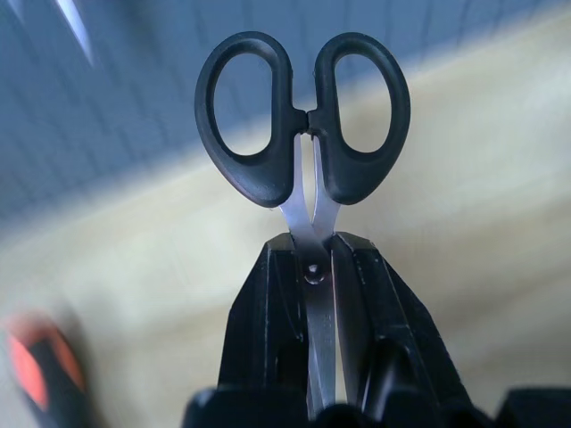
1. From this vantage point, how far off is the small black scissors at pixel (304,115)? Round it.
4 in
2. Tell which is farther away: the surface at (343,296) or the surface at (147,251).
the surface at (147,251)
